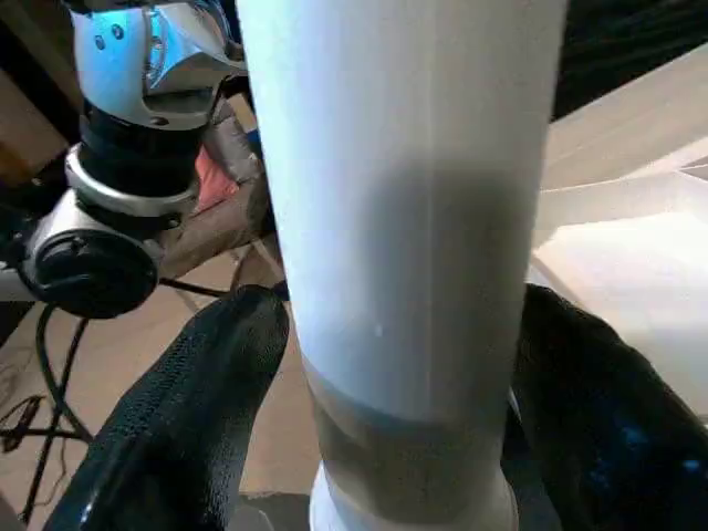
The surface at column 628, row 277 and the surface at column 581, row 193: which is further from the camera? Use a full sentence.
Of the pair the surface at column 628, row 277 and the surface at column 581, row 193, the one farther out is the surface at column 581, row 193.
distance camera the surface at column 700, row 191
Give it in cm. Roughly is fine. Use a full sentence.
The z-distance from the camera to the surface at column 700, row 191 is 30 cm.
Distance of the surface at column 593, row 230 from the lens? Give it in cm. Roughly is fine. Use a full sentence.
Looking through the camera, the surface at column 593, row 230 is about 33 cm away.
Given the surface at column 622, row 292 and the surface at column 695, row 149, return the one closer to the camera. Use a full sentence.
Between the surface at column 622, row 292 and the surface at column 695, row 149, the lens is nearest to the surface at column 622, row 292.
